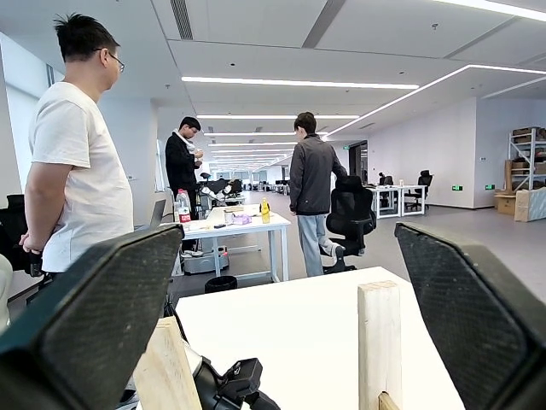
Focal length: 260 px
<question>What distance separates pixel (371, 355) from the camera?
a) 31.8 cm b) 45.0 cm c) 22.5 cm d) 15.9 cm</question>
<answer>c</answer>
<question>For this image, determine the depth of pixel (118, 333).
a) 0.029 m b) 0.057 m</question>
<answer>b</answer>
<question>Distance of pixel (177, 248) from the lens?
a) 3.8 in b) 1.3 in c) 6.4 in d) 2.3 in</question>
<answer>a</answer>
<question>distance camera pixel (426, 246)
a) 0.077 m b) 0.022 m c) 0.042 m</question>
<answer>a</answer>
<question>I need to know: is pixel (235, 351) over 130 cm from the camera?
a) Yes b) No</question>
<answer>b</answer>
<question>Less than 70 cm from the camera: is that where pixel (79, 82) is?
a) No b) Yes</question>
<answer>a</answer>
